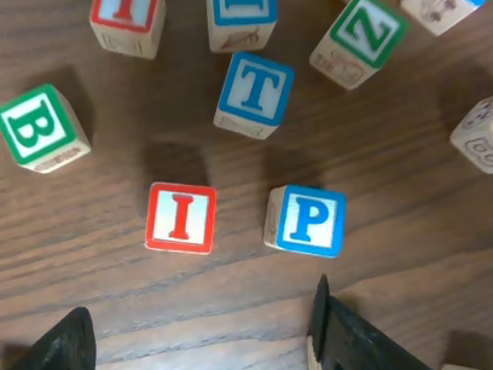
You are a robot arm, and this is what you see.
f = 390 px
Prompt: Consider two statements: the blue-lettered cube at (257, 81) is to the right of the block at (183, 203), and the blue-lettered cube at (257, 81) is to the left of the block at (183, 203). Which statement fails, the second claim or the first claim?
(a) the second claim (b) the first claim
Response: a

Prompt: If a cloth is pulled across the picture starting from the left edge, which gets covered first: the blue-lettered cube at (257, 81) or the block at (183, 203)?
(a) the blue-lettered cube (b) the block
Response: b

